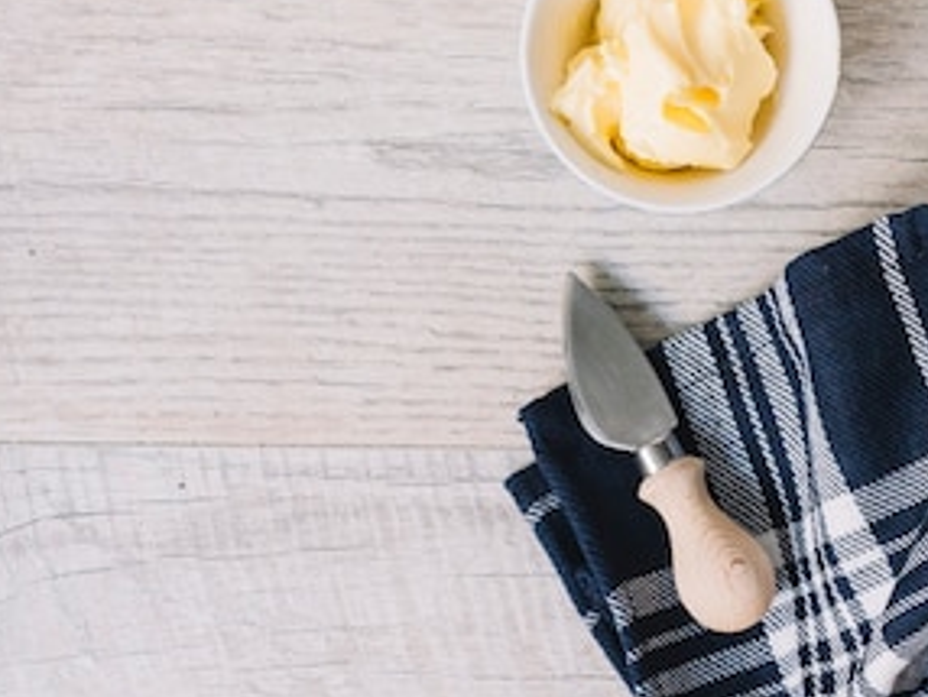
The distance between the camera and the white ceramic bowl comes out to 1.04 m.
A ruler laid along the butter knife would read about 0.15 m.
Looking through the camera, the yellow butter at [673, 63] is about 1.01 m away.
From where the picture was taken, the butter knife is about 1.05 m away.
The distance of the butter knife at [663, 465] from the yellow butter at [673, 63] is about 0.16 m.
